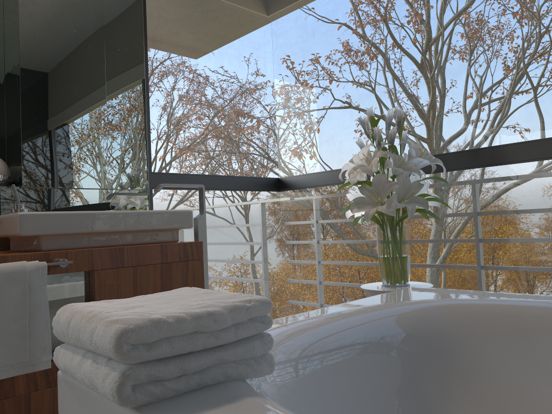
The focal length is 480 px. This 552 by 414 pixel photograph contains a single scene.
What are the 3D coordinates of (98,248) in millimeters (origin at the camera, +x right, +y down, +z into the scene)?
(-686, 180, 1853)

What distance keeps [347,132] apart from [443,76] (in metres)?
10.6

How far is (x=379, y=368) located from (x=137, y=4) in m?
2.22

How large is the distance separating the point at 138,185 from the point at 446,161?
157cm

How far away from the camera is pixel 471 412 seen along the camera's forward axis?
131cm

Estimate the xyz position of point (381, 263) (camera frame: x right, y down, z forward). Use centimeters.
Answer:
(45, 26, 205)

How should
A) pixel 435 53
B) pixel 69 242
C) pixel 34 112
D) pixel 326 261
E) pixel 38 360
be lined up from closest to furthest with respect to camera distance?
1. pixel 38 360
2. pixel 69 242
3. pixel 34 112
4. pixel 326 261
5. pixel 435 53

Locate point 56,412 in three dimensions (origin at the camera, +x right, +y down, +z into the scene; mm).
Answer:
(-783, 752, 1707)

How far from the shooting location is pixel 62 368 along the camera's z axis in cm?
86

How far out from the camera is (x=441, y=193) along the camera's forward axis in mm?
14330

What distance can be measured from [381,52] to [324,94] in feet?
27.1

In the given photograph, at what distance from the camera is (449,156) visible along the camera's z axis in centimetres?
236

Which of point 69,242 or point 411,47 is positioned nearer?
point 69,242

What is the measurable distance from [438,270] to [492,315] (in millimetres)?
13366

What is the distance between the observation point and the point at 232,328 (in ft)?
2.69

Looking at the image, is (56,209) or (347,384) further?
(56,209)

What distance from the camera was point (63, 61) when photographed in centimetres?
225

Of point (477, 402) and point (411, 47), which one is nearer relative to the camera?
point (477, 402)

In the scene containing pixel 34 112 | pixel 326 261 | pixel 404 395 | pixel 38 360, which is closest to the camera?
pixel 404 395

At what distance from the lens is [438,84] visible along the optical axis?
44.4 feet

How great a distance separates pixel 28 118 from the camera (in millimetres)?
2127

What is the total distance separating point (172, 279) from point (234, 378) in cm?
131

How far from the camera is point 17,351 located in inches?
61.1
